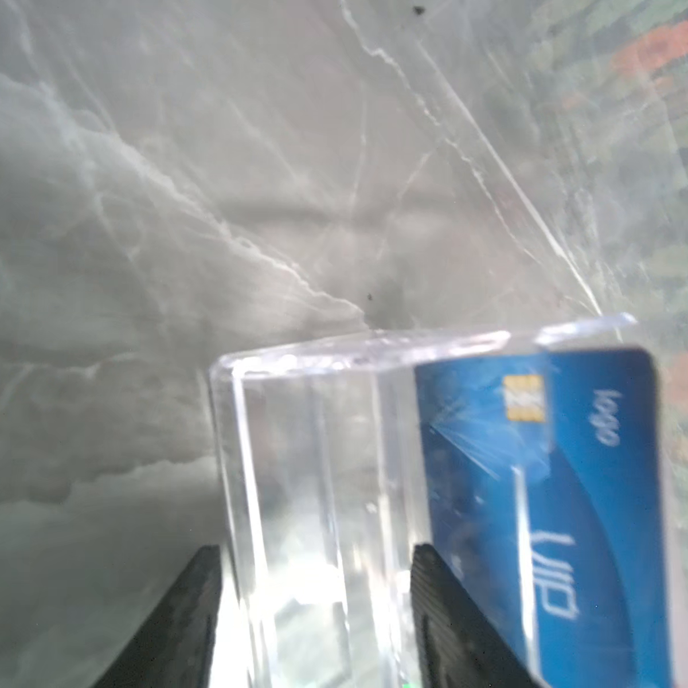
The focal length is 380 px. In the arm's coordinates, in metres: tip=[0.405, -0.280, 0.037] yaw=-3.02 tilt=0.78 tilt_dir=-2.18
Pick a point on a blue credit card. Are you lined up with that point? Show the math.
Blue credit card: at (538, 428)
Going straight down, the gripper lands at: (272, 534)
Offset right in the picture ≈ 0.044 m
Offset up in the picture ≈ 0.032 m
Picture right, in the arm's axes = (cos(yaw), sin(yaw)) = (cos(-3.02), sin(-3.02)) = (-0.993, -0.121)
Picture up, in the arm's axes = (-sin(yaw), cos(yaw)) = (0.121, -0.993)
Move = offset right × picture right + offset up × picture up = 0.044 × (-0.993, -0.121) + 0.032 × (0.121, -0.993) = (-0.040, -0.037) m
Target = tip + move = (0.405, -0.280) + (-0.040, -0.037) = (0.365, -0.317) m
Distance to move = √((-0.040)² + (-0.037)²) = 0.054 m
Lined up (within 0.02 m)? 0.054 ≥ 0.02, so no
